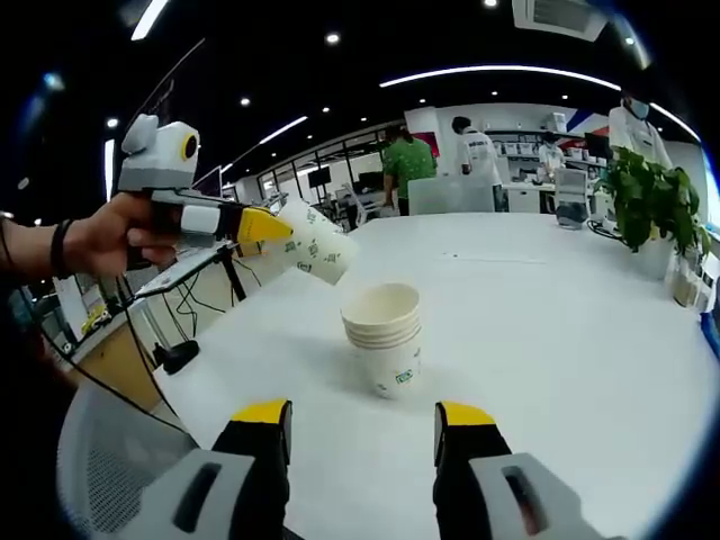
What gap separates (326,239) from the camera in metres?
0.220

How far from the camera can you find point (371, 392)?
9.86 inches

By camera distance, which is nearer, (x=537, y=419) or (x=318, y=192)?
(x=537, y=419)

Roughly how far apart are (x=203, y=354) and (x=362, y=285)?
37.4 cm

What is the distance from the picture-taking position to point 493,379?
218 mm

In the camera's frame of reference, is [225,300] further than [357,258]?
Yes

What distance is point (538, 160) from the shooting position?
280.6cm

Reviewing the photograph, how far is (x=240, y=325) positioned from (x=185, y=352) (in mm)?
142

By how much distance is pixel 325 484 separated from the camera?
153mm

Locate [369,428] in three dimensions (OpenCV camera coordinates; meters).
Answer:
(0.007, 0.142, 0.206)

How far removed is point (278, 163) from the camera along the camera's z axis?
177.48 inches

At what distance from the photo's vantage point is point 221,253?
552 millimetres

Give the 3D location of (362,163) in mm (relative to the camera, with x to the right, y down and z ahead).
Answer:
(12, -2465, 4254)

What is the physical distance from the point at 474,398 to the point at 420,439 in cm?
7.1

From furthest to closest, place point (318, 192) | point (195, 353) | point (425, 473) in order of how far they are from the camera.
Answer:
point (318, 192), point (195, 353), point (425, 473)

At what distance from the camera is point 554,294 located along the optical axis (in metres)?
0.314

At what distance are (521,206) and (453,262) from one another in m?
2.323

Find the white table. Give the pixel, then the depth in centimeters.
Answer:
(540, 315), 28.1 centimeters
